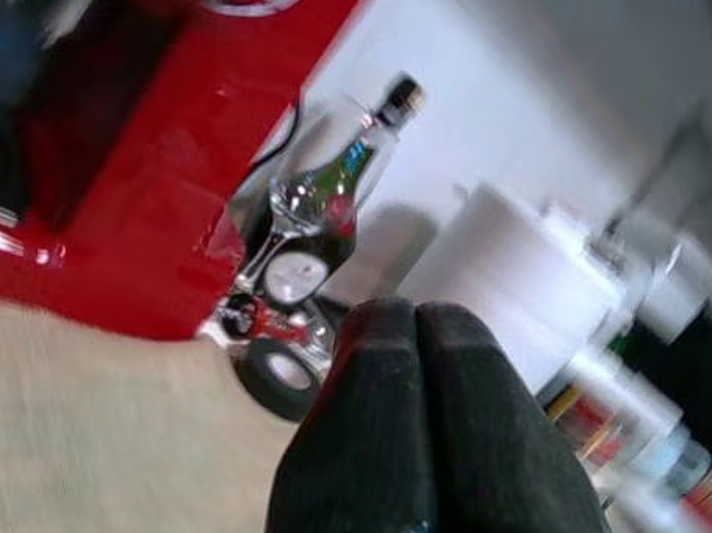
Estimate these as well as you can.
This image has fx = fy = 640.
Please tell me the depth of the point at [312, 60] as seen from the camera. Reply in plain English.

Estimated at 35.6 cm.

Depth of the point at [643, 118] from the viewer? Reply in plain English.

It's about 90.4 cm away.

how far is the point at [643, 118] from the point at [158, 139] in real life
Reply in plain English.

Estimated: 78.0 cm.

